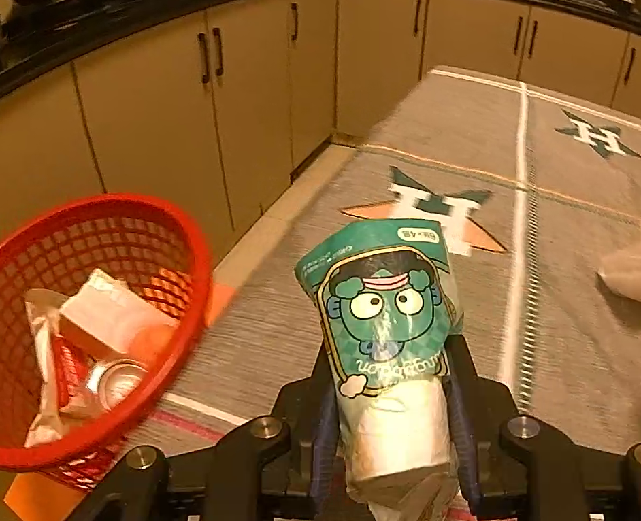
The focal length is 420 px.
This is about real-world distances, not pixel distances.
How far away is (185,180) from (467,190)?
34.39 inches

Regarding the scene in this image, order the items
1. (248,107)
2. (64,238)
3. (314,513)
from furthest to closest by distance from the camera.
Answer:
(248,107)
(64,238)
(314,513)

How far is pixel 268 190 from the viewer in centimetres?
143.4

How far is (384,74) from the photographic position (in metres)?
1.51

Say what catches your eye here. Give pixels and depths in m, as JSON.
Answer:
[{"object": "green cartoon-printed wrapper", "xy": [382, 311], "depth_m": 0.103}]

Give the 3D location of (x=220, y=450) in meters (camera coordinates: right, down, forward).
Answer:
(-0.021, 0.038, 0.076)

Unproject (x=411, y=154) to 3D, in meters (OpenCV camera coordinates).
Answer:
(0.071, -0.085, 0.321)

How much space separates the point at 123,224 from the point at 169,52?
69.5cm

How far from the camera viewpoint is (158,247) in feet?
0.94

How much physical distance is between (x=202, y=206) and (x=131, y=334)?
2.935 feet

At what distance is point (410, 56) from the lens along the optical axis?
1414 mm

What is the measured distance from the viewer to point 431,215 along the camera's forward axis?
0.26 m

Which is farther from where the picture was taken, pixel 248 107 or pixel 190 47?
pixel 248 107

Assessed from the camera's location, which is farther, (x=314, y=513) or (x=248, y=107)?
(x=248, y=107)

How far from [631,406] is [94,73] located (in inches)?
34.36

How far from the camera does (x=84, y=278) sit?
0.30 meters

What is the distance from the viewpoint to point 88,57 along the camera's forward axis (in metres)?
0.62

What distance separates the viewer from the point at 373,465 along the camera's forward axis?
0.08 meters
